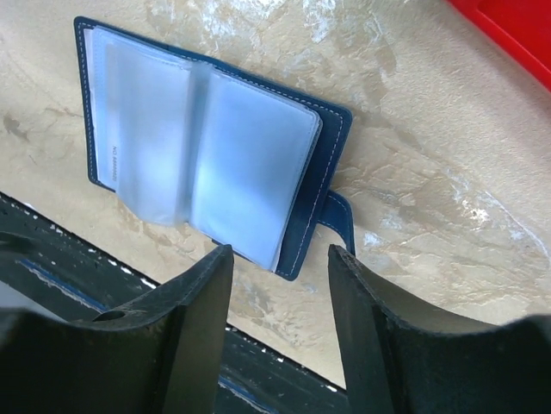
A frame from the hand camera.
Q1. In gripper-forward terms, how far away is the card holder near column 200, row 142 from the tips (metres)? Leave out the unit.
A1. 0.060

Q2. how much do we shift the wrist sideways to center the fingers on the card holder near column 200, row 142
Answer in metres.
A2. left: 0.042

